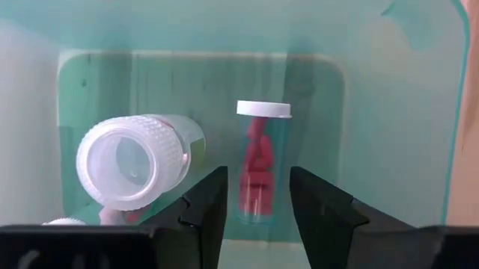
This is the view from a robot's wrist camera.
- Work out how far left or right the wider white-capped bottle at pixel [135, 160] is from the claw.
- Looks like 0.047 m left.
